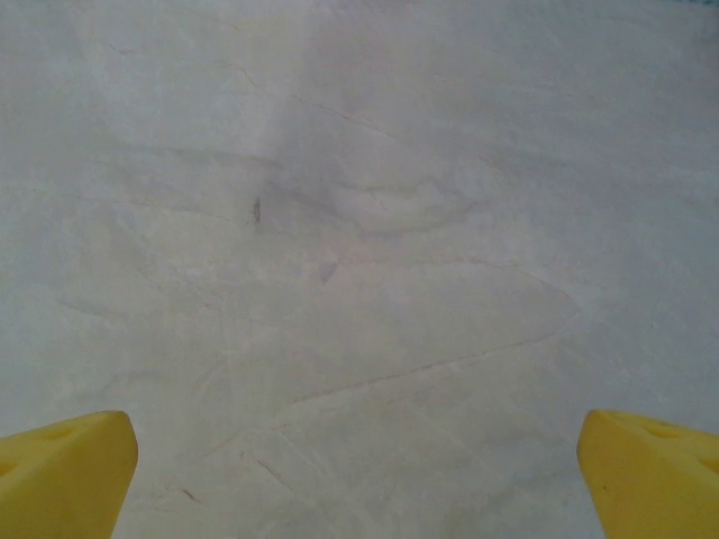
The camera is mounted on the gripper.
Point 500,198 is how far from the camera?
(A) 20.8 cm (B) 41.6 cm (C) 29.4 cm (D) 58.9 cm

A

How much extra depth does point 675,235 have over point 338,313?
(A) 6.8 cm (B) 4.0 cm (C) 19.5 cm (D) 11.5 cm

B

What's the z-distance of point 579,275 from the camera?
(A) 18.7 cm (B) 13.3 cm

A

Quick one: depth of point 627,135?
(A) 37.7 cm (B) 89.9 cm (C) 24.4 cm (D) 58.2 cm

C

How much is the distance from point 419,203 to point 675,235?
(A) 12.3 cm (B) 20.9 cm

A

What's the depth to point 437,148?
(A) 46.2 cm (B) 22.3 cm (C) 95.9 cm (D) 199.2 cm

B

Please report the distance between the lens and point 419,203.
(A) 39.5 cm (B) 10.2 cm (C) 20.1 cm (D) 77.9 cm

C

Point 500,198 to point 627,135, how far?
(A) 2.1 cm (B) 5.9 cm (C) 10.1 cm (D) 3.5 cm

C

